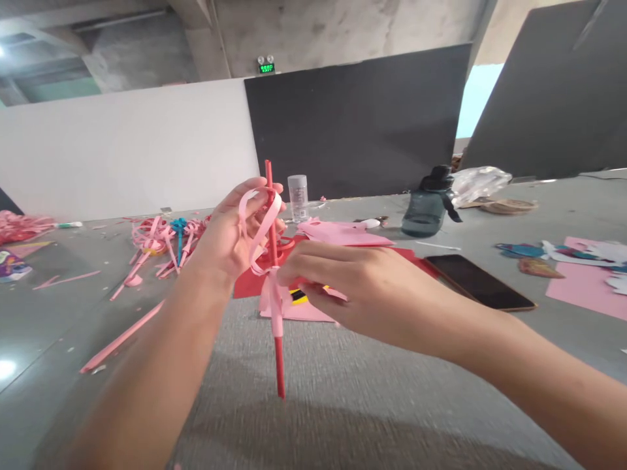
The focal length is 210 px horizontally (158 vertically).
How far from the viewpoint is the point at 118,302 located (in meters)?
0.37

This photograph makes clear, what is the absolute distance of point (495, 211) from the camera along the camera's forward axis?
2.430ft

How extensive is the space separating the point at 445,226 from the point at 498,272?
0.23 metres

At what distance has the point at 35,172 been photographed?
31.95 inches

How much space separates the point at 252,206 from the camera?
214mm

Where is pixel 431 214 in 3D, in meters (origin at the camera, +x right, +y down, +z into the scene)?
(0.285, -0.068, 0.584)

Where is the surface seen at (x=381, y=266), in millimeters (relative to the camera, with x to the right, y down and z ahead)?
(42, 27, 143)

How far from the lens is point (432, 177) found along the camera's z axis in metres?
0.53

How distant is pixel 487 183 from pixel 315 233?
1.912 feet

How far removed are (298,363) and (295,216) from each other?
516 mm

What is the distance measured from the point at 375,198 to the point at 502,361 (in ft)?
2.84

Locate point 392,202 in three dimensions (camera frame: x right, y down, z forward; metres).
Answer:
(0.292, -0.165, 0.877)

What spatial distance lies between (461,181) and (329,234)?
503mm

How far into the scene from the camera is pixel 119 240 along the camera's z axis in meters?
0.65

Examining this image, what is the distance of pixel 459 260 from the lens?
51.2cm

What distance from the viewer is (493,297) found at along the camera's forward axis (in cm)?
40.8

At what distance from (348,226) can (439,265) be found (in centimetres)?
26.4

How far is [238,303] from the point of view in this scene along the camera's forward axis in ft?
1.24
